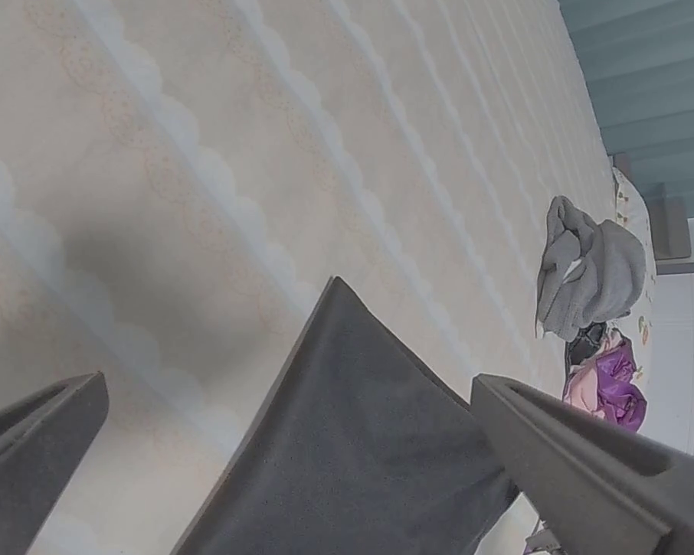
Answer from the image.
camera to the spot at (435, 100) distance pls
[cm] Roughly 31.0 cm from the viewpoint.
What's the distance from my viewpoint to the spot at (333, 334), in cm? 21.4 cm from the camera.
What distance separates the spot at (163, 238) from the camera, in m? About 0.152 m from the camera.
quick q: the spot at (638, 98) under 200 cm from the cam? yes
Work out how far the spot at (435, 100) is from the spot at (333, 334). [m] Close to 0.217 m.
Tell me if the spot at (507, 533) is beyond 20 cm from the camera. yes
